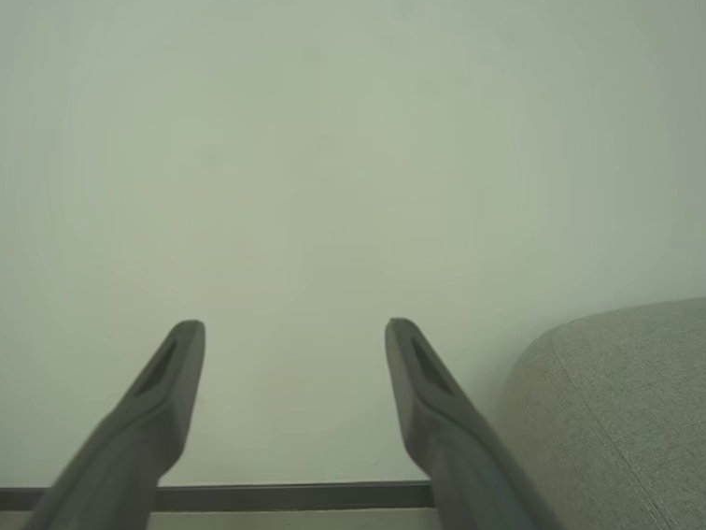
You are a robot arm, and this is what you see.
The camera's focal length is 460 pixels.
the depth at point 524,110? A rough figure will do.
~0.44 m.
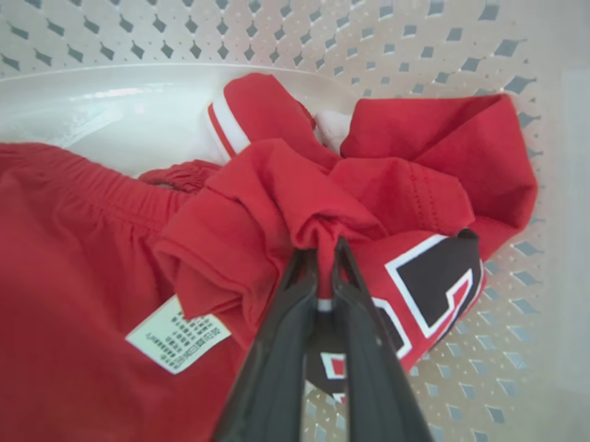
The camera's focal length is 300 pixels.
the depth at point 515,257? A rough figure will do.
~0.11 m.
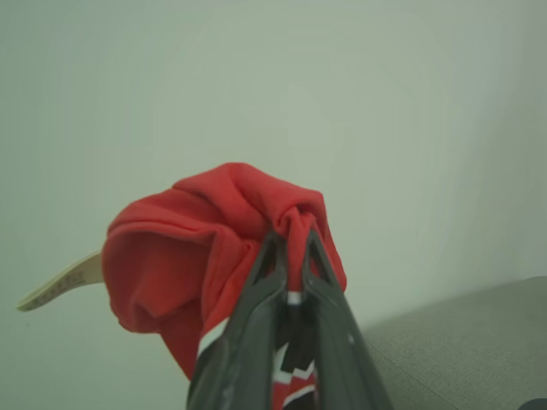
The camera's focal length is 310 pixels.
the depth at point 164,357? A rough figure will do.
~0.47 m.
